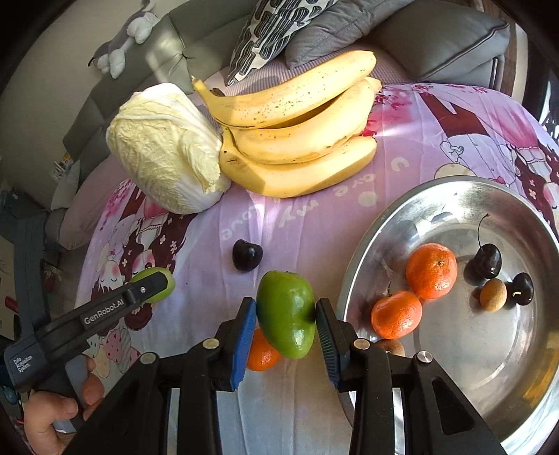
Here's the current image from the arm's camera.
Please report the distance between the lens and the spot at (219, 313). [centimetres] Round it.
It's about 20cm away.
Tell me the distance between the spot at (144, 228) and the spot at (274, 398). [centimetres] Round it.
Straight line: 32cm.
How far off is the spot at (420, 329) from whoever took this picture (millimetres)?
Roughly 132mm from the viewpoint.
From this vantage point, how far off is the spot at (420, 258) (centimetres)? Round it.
13cm.
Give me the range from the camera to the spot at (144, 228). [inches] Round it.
Depth: 12in.
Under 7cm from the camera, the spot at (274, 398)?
nope
